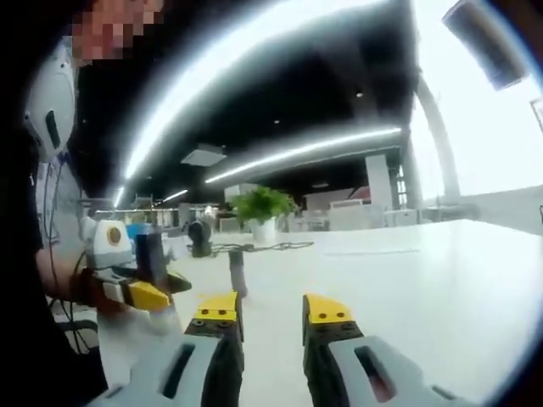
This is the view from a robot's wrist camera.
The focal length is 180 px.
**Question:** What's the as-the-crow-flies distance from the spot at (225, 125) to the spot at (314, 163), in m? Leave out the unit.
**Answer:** 2.73

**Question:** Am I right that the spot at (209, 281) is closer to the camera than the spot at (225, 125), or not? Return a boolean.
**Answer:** True

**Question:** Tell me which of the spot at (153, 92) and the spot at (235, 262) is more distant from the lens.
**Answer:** spot at (153, 92)

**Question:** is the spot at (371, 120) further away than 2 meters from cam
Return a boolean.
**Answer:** True

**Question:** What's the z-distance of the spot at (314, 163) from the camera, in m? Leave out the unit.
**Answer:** 4.79

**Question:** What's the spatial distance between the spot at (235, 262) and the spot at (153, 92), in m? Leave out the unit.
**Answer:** 2.65

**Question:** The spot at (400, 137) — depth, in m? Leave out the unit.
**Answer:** 3.44

